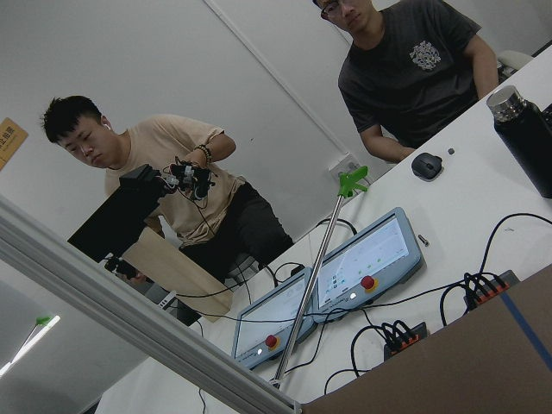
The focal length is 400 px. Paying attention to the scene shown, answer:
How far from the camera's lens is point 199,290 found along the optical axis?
1342mm

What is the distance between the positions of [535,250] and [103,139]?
1.342 meters

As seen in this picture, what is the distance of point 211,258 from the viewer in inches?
66.38

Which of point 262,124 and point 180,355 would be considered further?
point 262,124

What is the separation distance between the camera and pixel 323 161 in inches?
98.48

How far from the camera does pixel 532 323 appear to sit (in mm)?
498

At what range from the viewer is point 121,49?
2.181m

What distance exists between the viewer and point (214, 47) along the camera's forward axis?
218.2cm

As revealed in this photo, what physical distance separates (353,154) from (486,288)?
1848 mm

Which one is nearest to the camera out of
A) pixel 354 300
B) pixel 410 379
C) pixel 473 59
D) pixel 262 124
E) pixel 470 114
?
pixel 410 379

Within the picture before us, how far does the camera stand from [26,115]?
7.707 ft

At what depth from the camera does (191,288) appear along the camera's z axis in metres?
1.336

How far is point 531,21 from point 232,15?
161.0 cm

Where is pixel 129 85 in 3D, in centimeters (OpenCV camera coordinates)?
(-83.8, -68.2, 226.9)

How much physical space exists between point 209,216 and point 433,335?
118.4 centimetres

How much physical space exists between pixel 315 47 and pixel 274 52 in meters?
0.225

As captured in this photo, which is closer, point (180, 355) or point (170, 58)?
point (180, 355)

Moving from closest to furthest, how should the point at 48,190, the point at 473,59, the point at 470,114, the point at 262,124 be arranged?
the point at 470,114, the point at 473,59, the point at 262,124, the point at 48,190

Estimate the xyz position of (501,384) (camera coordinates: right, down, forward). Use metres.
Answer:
(0.269, 0.214, 0.476)

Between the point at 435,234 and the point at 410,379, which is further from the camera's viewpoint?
the point at 435,234

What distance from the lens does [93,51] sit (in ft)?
7.158

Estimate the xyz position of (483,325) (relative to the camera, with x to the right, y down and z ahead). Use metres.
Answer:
(0.281, 0.164, 0.543)

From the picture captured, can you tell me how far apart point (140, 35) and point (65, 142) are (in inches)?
40.85
